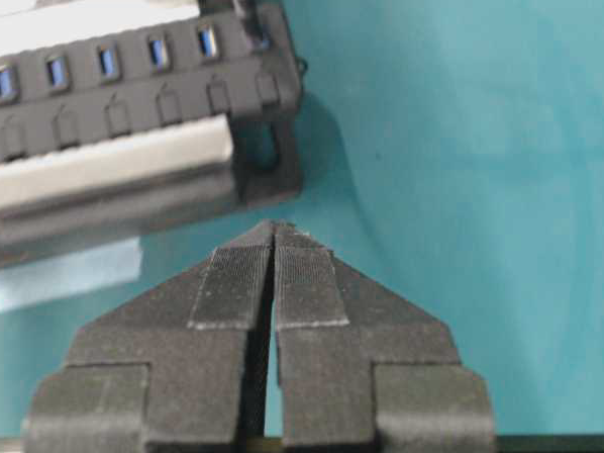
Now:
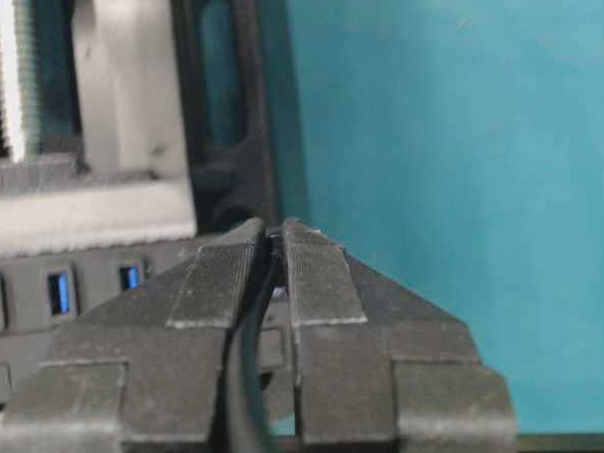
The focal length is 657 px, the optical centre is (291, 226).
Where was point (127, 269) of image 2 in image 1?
[153, 42]
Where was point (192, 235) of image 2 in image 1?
[196, 16]
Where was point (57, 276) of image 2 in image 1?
[103, 51]
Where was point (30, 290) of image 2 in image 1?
[85, 61]
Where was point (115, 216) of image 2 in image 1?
[140, 8]
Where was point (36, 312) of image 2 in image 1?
[90, 75]
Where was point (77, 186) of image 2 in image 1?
out of view
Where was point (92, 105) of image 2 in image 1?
out of view
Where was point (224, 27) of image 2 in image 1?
out of view
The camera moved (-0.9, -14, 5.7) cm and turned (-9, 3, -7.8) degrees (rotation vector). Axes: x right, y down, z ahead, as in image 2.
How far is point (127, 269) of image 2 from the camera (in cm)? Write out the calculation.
Same point in image 1: (153, 42)
Lens distortion: small
Corrected for the turn = (153, 42) rotated by (9, -3, 7.8) degrees = (143, -99)
Parallax in y = -99 - 269 = -368 px
Pixels from centre = -99 - 226 = -325 px
Depth = (focal length * move down - pixels from centre * move ahead) / parallax = (657 * (-14) - (-325) * 5.7) / (-368) = (-9198 - (-1852.5)) / (-368) = -7345.5 / (-368) = 20.0 cm
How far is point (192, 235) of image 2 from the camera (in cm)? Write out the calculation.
Same point in image 1: (196, 16)
Lens distortion: small
Corrected for the turn = (196, 16) rotated by (9, -3, 7.8) degrees = (192, -121)
Parallax in y = -121 - 235 = -356 px
Pixels from centre = -121 - 226 = -347 px
Depth = (focal length * move down - pixels from centre * move ahead) / parallax = (657 * (-14) - (-347) * 5.7) / (-356) = (-9198 - (-1977.9)) / (-356) = -7220.1 / (-356) = 20.3 cm
